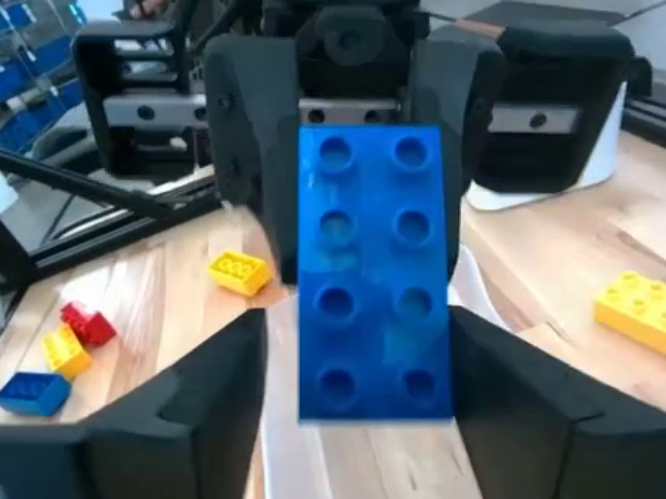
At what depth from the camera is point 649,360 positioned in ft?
0.944

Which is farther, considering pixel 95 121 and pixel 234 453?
pixel 95 121

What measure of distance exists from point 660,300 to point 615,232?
0.322ft

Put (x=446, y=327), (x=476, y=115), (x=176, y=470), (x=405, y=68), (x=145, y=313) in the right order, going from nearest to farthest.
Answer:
(x=176, y=470) → (x=446, y=327) → (x=476, y=115) → (x=405, y=68) → (x=145, y=313)

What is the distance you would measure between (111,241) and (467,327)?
64.0 cm

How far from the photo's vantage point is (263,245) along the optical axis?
530 mm

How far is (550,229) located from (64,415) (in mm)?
444

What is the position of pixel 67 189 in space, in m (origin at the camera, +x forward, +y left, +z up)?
(0.594, 0.340, 0.076)

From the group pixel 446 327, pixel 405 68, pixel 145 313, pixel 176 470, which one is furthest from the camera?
pixel 145 313

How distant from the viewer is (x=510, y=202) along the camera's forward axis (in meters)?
0.439

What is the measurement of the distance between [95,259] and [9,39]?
5.964m

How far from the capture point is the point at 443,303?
0.342 feet

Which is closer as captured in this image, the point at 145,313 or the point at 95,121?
the point at 95,121

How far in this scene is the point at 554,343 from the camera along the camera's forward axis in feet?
1.040

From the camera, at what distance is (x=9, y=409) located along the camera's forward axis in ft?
1.386

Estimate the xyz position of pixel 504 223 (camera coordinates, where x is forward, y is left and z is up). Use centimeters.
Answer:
(43.1, -14.9, 2.3)

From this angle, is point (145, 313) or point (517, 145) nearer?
point (517, 145)

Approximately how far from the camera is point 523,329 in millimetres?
333

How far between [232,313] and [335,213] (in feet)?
1.179

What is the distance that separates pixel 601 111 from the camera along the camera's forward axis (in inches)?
6.89

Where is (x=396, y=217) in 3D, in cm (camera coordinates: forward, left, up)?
(10.6, -1.4, 0.7)

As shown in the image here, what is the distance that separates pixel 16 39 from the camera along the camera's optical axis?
5133 mm

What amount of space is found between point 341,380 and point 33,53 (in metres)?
6.656
